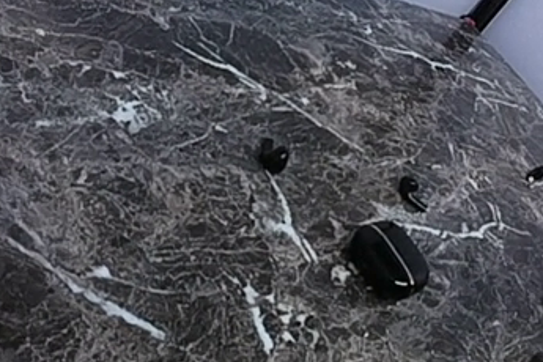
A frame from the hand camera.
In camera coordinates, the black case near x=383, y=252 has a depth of 12.4 inches.
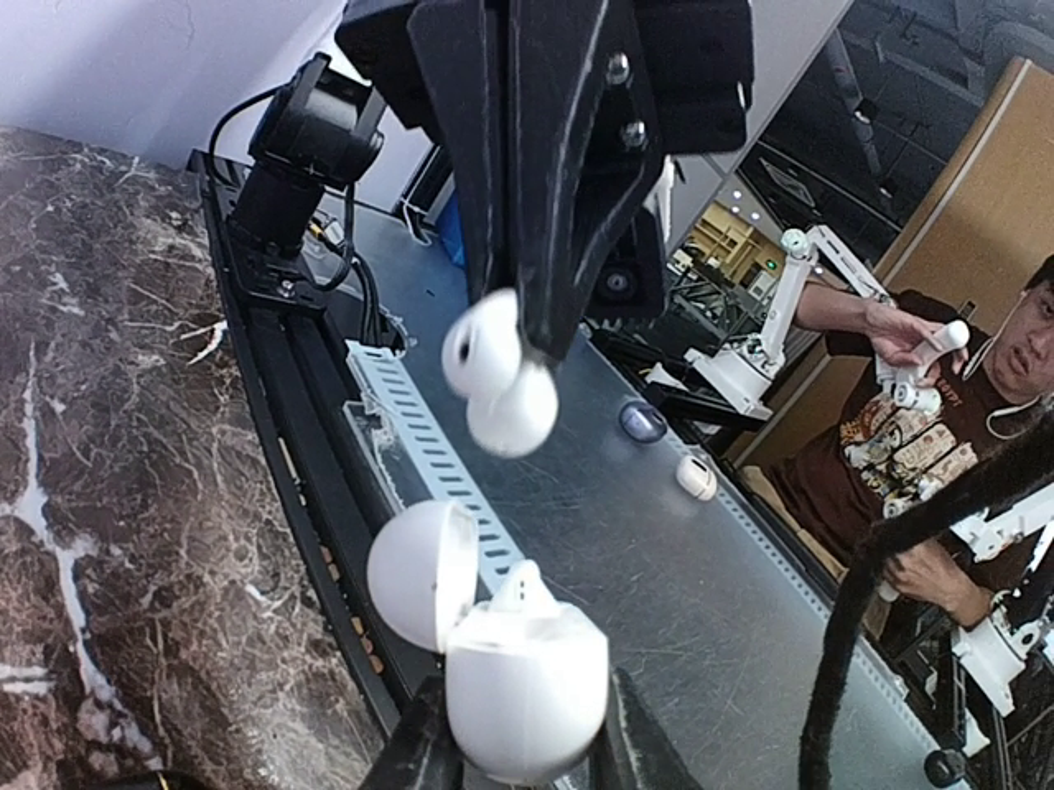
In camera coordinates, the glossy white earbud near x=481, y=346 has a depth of 3.5 inches.
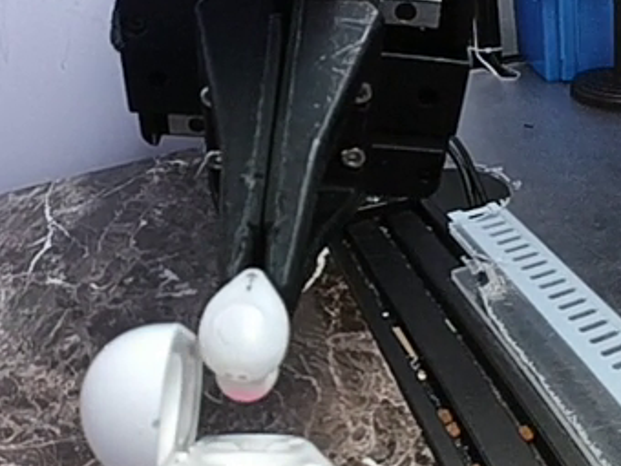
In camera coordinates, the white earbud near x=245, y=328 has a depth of 4.1 inches.
